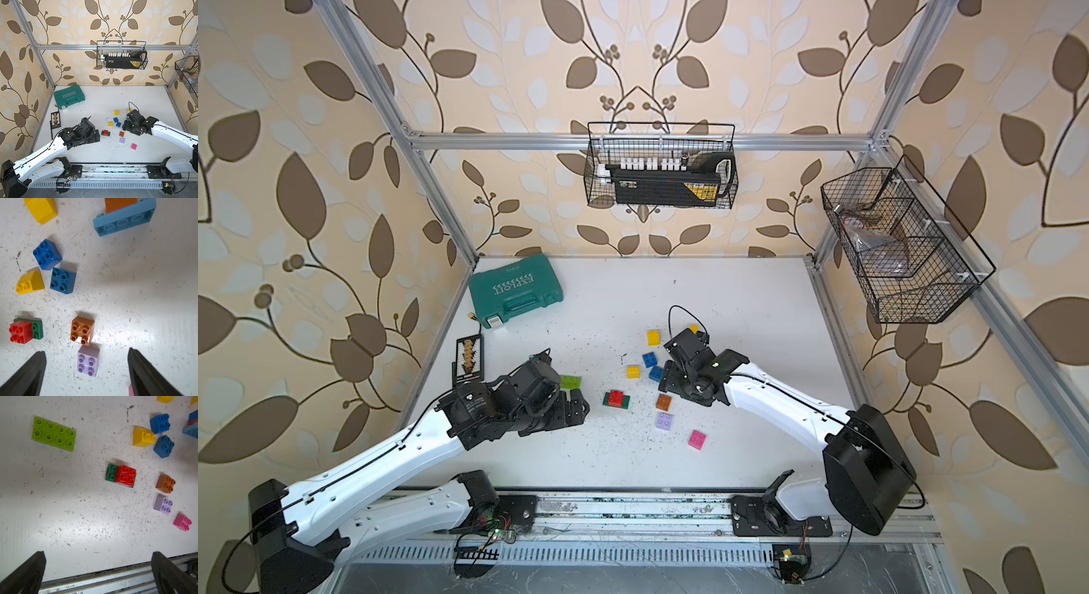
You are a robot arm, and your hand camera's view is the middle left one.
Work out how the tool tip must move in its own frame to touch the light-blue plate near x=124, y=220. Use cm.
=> 4.3 to the right, 10.2 up and 8.4 forward
